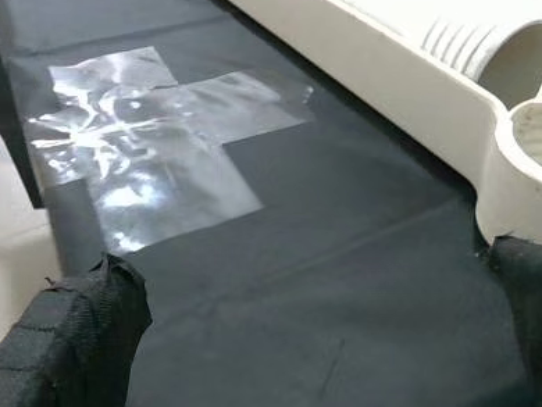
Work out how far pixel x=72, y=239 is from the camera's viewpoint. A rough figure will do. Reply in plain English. I'd estimate 224 millimetres.
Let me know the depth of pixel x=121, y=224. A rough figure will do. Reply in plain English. Roughly 225 millimetres.
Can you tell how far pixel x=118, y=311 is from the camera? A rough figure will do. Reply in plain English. Estimated at 89 millimetres.
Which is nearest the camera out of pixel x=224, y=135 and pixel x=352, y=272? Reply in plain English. Pixel x=352, y=272, it seems.
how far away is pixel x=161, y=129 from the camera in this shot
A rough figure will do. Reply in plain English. 273 millimetres, roughly.
